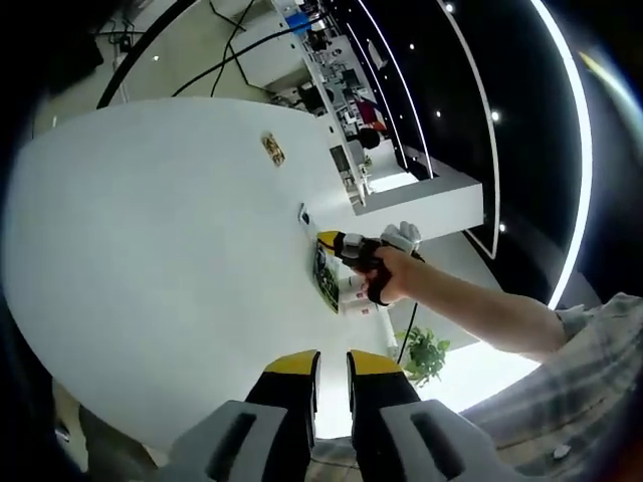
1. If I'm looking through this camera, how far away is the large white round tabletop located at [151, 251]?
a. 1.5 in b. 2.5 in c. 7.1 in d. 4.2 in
d
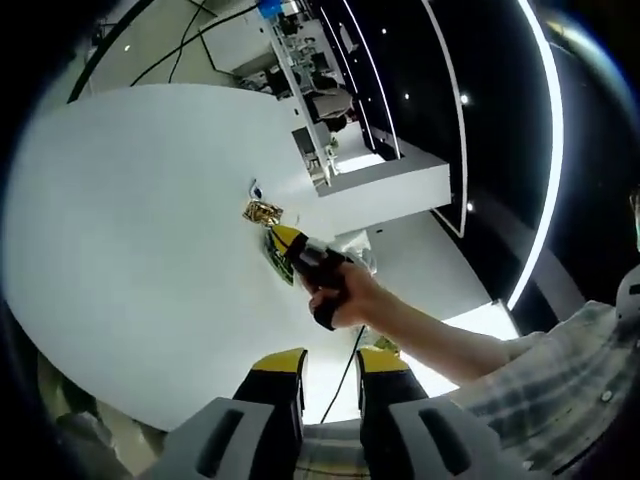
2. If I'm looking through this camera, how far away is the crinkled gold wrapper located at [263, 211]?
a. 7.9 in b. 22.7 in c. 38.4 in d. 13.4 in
d
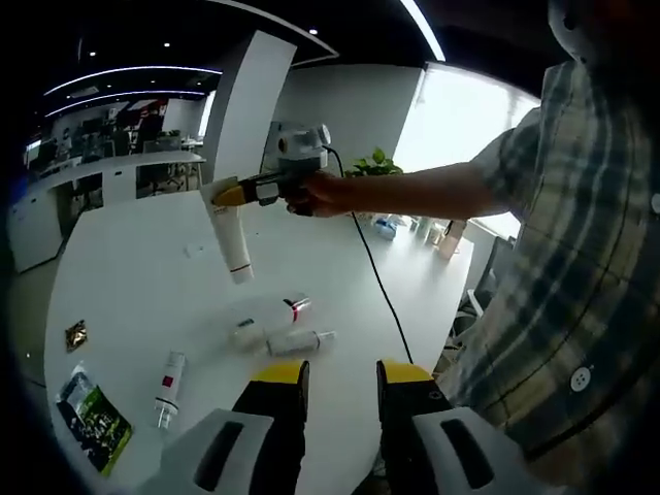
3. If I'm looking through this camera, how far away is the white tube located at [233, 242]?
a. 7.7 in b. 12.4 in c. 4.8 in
b
